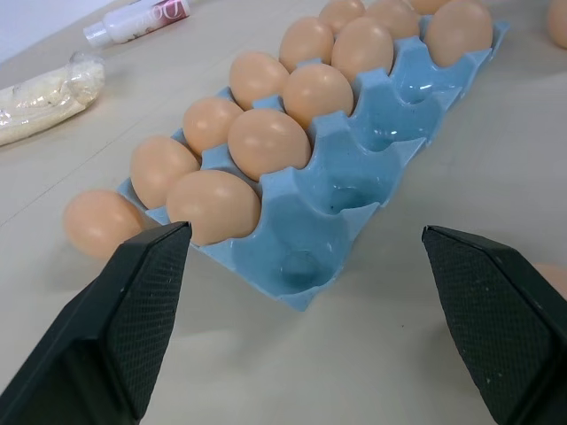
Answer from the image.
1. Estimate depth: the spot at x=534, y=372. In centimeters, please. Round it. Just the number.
6
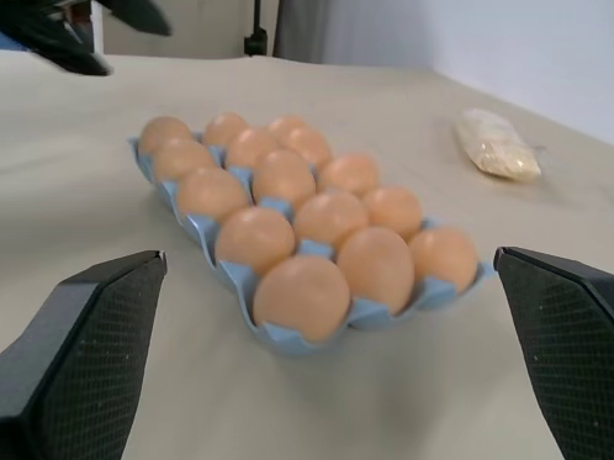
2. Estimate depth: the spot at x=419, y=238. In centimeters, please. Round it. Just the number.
27
